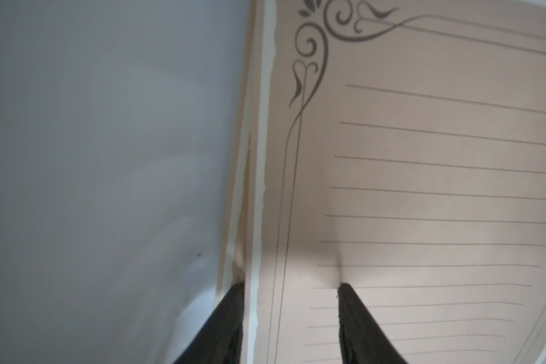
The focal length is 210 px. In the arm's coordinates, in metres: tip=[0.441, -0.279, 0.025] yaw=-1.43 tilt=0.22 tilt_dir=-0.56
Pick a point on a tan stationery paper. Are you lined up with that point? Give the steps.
Tan stationery paper: at (426, 201)
Going straight down, the gripper lands at: (290, 292)
Error right in the picture ≈ 0.059 m
Error up in the picture ≈ 0.039 m
Picture right, in the arm's axes = (cos(yaw), sin(yaw)) = (cos(-1.43), sin(-1.43)) = (0.140, -0.990)
Picture up, in the arm's axes = (-sin(yaw), cos(yaw)) = (0.990, 0.140)
Move = error right * picture right + error up * picture up = 0.059 * (0.140, -0.990) + 0.039 * (0.990, 0.140) = (0.047, -0.053) m
New position = tip + move = (0.441, -0.279) + (0.047, -0.053) = (0.488, -0.332) m
Distance to move = sqrt(0.047^2 + (-0.053)^2) = 0.071 m
Lined up (within 0.02 m)? 0.071 >= 0.02, so no
